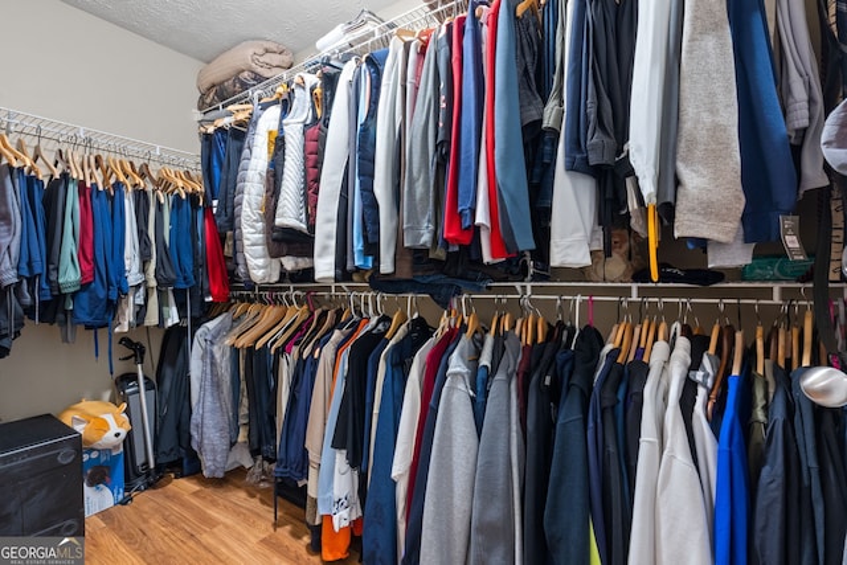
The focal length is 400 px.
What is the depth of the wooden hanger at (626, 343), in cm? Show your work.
Opposite edges: (629, 322), (622, 364)
Real span ≈ 12.5 cm
Span in the image = √((629 - 622)² + (364 - 322)²) = 43 px
Depth = focal length · real span / span in the image = 400 · 12.5 / 43 = 116.3 cm
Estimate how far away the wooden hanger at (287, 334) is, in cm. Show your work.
Opposite edges: (308, 307), (272, 353)
Real span ≈ 29.4 cm
Span in the image = √((308 - 272)² + (353 - 307)²) = 58 px
Depth = focal length · real span / span in the image = 400 · 29.4 / 58 = 202.8 cm
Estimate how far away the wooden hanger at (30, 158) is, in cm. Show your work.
Opposite edges: (18, 137), (42, 178)
Real span ≈ 21.2 cm
Span in the image = √((42 - 18)² + (178 - 137)²) = 48 px
Depth = focal length · real span / span in the image = 400 · 21.2 / 48 = 176.7 cm
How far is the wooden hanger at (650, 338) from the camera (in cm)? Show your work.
Opposite edges: (654, 321), (645, 362)
Real span ≈ 12.2 cm
Span in the image = √((654 - 645)² + (362 - 321)²) = 42 px
Depth = focal length · real span / span in the image = 400 · 12.2 / 42 = 116.2 cm
